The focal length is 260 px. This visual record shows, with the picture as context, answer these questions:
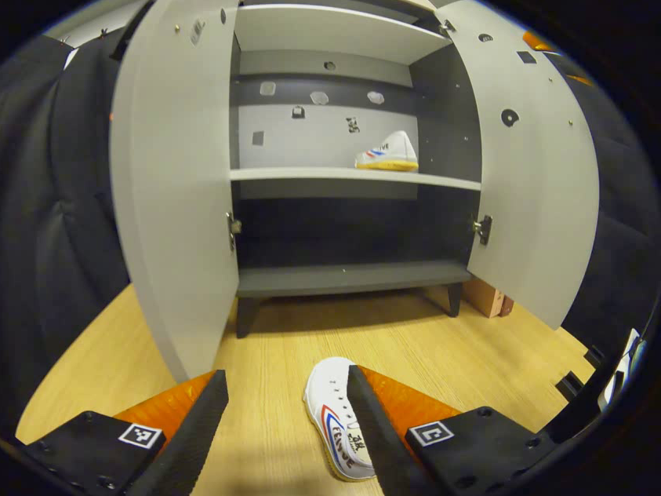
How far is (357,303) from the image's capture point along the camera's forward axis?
51.4 cm

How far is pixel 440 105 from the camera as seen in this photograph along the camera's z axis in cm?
49.1

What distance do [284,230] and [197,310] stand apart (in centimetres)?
45.0

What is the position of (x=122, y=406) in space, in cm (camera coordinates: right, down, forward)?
(-28.9, 26.8, 19.8)

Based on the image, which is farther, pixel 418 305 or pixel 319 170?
pixel 418 305

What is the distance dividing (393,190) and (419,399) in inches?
24.12

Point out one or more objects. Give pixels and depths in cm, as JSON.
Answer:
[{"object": "small brown block", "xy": [485, 297], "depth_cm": 47.0}, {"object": "shoe cabinet", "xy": [348, 275], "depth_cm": 41.4}]

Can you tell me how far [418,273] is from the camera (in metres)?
0.430

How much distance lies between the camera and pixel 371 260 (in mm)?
482

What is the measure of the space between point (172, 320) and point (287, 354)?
27.4cm

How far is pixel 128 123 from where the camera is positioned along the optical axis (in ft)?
0.249

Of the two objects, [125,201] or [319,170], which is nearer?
[125,201]

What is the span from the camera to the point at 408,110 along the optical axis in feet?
1.939

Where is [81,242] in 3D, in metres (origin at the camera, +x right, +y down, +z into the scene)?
(-0.840, -0.037, 0.543)

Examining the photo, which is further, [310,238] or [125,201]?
[310,238]

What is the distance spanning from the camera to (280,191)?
57.6cm

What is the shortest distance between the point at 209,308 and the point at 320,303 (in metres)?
0.316

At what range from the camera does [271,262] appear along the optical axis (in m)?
0.453
